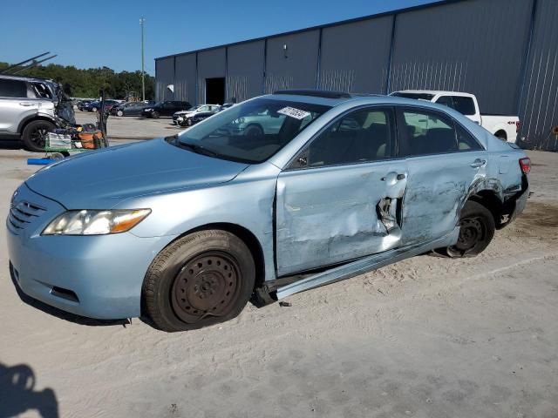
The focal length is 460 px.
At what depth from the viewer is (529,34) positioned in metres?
18.8

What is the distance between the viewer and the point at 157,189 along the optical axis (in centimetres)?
278

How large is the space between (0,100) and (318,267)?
34.2ft

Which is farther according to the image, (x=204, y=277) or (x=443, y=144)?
(x=443, y=144)

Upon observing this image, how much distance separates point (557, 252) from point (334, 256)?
3141 mm

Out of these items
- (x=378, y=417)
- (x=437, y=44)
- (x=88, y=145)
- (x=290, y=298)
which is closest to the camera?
(x=378, y=417)

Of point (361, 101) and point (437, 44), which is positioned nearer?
point (361, 101)

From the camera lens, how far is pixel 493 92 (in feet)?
67.4

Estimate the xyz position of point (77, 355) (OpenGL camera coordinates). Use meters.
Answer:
(-1.21, -0.88, -2.76)

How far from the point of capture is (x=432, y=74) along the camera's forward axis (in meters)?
22.8

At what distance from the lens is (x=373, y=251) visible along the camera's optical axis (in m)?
3.66

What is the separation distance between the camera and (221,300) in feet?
10.2

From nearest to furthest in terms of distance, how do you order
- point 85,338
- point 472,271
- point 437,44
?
point 85,338
point 472,271
point 437,44

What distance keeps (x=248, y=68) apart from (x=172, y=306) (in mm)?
35667

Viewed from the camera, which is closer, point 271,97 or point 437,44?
point 271,97

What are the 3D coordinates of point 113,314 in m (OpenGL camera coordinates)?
(-0.99, -0.64, -2.76)

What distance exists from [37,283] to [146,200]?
0.86 m

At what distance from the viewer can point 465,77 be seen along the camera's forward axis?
21.4 meters

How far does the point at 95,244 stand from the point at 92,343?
2.38ft

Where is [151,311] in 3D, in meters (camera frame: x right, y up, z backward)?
(-0.79, -0.63, -2.85)

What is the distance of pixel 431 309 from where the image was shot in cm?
361

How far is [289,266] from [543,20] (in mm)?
20106

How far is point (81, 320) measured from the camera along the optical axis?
3.16 meters
